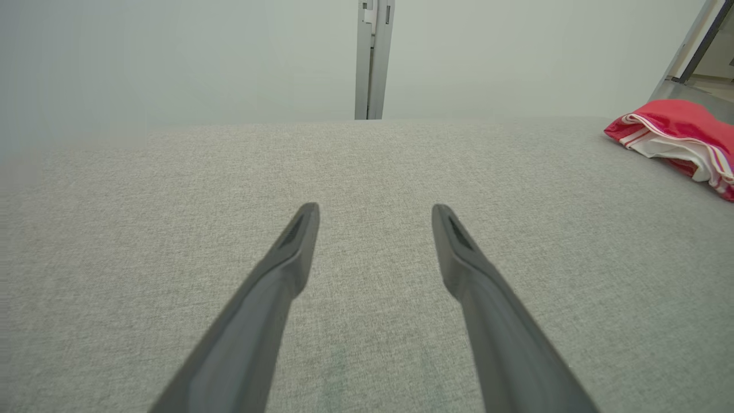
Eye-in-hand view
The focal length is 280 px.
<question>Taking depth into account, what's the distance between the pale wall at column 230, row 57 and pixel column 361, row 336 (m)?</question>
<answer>0.649 m or so.</answer>
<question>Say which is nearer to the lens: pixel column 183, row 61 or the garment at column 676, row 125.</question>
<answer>Pretty sure it's the garment at column 676, row 125.</answer>
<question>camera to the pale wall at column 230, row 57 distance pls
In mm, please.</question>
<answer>594 mm or so.</answer>
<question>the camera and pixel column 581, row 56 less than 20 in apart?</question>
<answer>nope</answer>
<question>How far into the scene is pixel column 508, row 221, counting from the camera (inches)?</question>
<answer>It's roughly 9.6 in from the lens.</answer>
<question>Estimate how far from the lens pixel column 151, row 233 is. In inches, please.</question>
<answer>Somewhere near 8.2 in.</answer>
